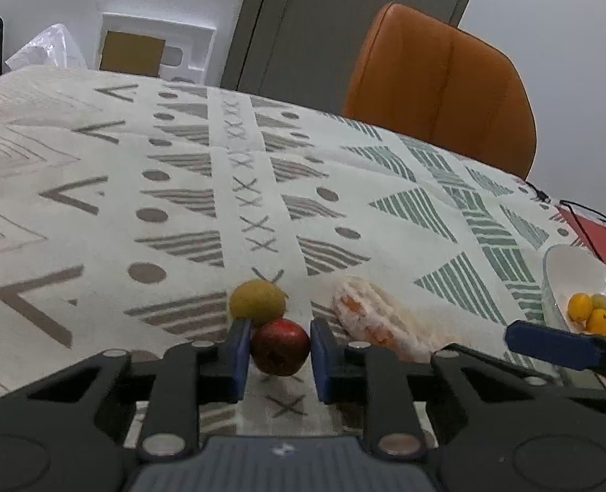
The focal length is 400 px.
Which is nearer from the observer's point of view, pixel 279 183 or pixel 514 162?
pixel 279 183

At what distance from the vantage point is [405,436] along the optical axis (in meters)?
0.064

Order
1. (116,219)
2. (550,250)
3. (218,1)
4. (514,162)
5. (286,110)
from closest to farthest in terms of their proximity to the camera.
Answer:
1. (116,219)
2. (550,250)
3. (286,110)
4. (514,162)
5. (218,1)

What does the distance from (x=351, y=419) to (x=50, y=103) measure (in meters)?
0.329

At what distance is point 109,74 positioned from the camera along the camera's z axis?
355 mm

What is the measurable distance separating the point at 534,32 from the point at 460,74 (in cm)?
69.8

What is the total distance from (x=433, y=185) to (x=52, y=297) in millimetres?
329

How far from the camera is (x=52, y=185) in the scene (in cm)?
20.9

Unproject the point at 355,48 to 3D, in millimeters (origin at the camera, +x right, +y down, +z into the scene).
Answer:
(224, -800, 1491)

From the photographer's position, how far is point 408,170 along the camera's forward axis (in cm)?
37.8

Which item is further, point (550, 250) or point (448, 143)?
point (448, 143)

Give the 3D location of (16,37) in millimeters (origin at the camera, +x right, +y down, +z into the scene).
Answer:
(-1162, -847, 1164)

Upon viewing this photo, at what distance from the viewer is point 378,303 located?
0.211 m

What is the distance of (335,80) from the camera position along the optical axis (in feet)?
5.156

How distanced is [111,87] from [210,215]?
0.680 feet

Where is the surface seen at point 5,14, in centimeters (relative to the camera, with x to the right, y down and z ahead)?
(-119.7, -93.2, 108.5)

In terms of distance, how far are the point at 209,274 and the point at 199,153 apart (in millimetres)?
128

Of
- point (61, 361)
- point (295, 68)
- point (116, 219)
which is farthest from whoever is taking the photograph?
point (295, 68)

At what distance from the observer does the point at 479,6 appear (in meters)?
1.321

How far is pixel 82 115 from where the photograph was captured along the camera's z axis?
0.281 meters

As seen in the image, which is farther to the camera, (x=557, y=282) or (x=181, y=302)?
(x=557, y=282)

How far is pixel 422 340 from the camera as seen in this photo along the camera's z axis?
195mm

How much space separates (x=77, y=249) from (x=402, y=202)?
9.73 inches
